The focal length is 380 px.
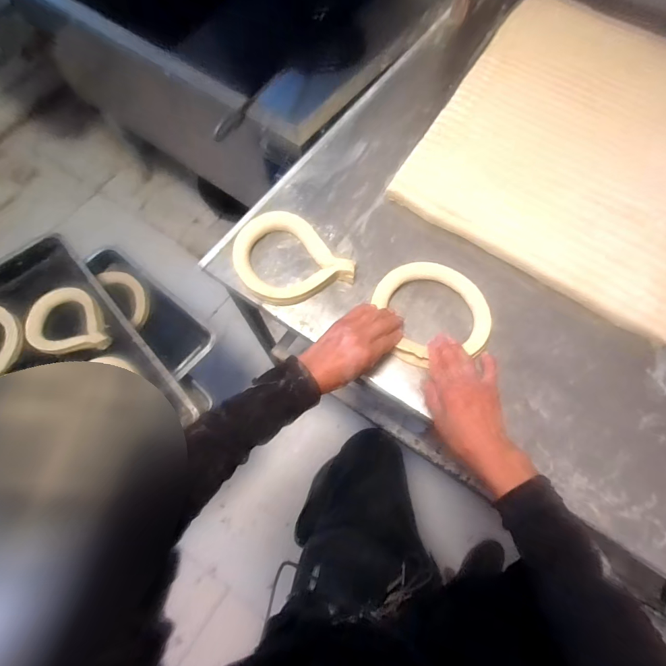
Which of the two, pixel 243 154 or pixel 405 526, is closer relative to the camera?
pixel 405 526

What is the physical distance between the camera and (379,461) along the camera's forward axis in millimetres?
770

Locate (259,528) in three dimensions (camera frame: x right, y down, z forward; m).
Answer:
(-0.217, 0.594, 1.176)

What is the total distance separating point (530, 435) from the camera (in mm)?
489

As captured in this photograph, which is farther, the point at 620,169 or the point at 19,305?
the point at 19,305

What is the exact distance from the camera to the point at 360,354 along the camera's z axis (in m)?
0.464

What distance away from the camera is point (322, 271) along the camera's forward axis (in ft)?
1.893

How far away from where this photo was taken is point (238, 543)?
1.159 m

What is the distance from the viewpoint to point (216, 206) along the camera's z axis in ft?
5.272

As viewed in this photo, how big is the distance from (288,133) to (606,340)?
2.285ft

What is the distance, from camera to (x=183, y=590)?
1.165 metres

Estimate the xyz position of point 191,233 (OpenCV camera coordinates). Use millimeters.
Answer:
(-586, -419, 1637)

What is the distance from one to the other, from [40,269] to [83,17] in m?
0.772

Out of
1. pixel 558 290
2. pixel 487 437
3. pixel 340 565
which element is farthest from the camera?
pixel 340 565

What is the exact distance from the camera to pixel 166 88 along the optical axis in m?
1.045

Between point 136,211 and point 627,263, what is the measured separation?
1.877 metres

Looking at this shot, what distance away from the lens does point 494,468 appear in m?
0.418

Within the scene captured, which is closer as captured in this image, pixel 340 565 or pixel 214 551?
pixel 340 565

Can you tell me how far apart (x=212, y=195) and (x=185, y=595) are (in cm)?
141.6

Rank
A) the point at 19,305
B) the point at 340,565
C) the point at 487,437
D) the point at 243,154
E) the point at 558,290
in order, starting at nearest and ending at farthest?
the point at 487,437, the point at 558,290, the point at 340,565, the point at 19,305, the point at 243,154

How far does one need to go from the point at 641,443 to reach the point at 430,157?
0.537 m

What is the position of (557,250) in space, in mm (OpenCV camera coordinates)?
(351, -129, 569)

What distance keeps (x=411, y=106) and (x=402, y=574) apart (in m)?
0.844
